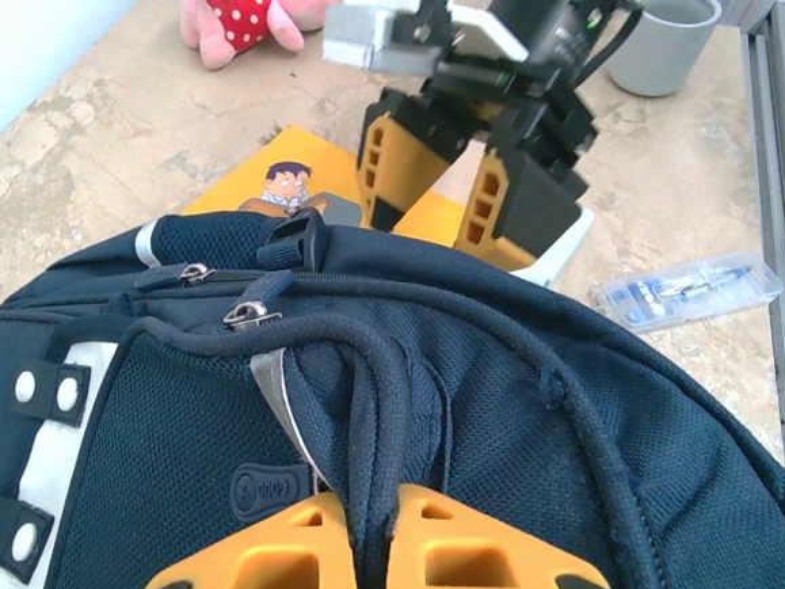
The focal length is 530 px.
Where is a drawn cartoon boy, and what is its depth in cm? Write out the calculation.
Position in the image: (285, 186)
Endpoints: (266, 180), (306, 187)
Apparent size = √((306 - 266)² + (187 - 180)²) = 41 px
Actual size ≈ 3.6 cm
Depth = focal length × actual size / apparent size = 530 × 3.6 / 41 = 46.5 cm
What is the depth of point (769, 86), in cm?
53.8
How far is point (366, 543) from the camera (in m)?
0.075
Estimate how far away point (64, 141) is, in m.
0.513
